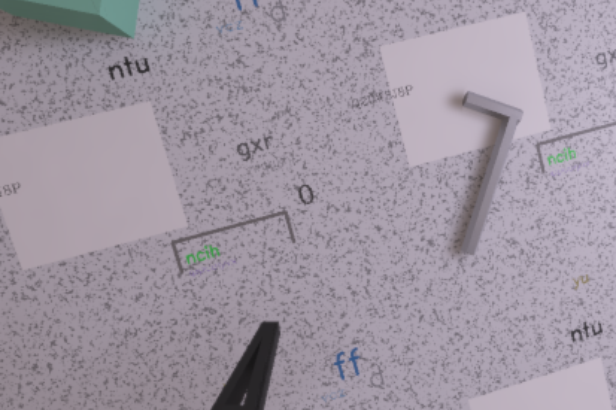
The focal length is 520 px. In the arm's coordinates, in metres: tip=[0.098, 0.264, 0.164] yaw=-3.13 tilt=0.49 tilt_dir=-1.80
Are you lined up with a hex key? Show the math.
Hex key: pixel (494, 164)
Where the gripper would land: (415, 267)
Gap right in the picture ≈ 0.032 m
Gap up in the picture ≈ 0.044 m
Picture right, in the arm's axes = (cos(yaw), sin(yaw)) = (cos(-3.13), sin(-3.13)) = (-1.000, -0.012)
Picture up, in the arm's axes = (-sin(yaw), cos(yaw)) = (0.012, -1.000)
Move = gap right × picture right + gap up × picture up = 0.032 × (-1.000, -0.012) + 0.044 × (0.012, -1.000) = (-0.031, -0.044) m
Goal = tip + move = (0.098, 0.264) + (-0.031, -0.044) = (0.067, 0.220) m
Distance to move = √((-0.031)² + (-0.044)²) = 0.054 m
Lined up (within 0.02 m)? 0.054 ≥ 0.02, so no
